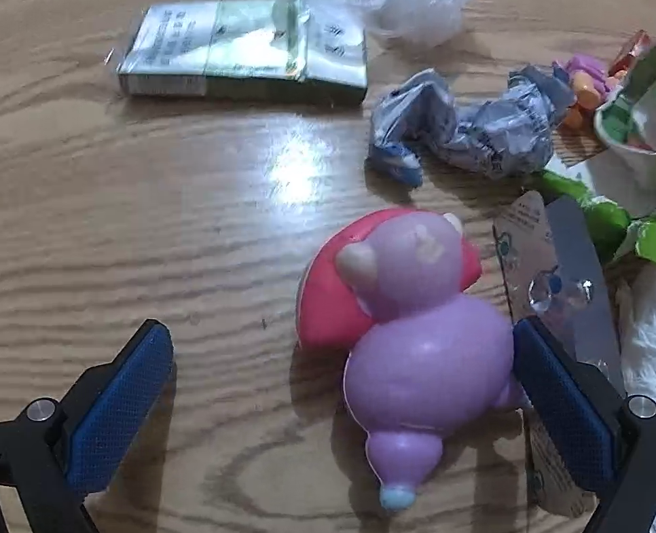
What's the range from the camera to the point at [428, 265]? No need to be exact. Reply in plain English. In this image, the depth of the point at [428, 265] is roughly 10 cm.
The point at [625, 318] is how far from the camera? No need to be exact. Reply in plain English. The point at [625, 318] is at a depth of 14 cm.
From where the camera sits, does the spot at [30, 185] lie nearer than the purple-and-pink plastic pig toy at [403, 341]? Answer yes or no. No
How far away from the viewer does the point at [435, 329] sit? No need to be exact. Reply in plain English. The point at [435, 329] has a depth from the camera of 10 cm.
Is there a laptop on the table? No
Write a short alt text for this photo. An open gripper with blue pads reaches around a purple and pink toy on a cluttered wood-grain table.
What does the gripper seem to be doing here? Picking up a toy
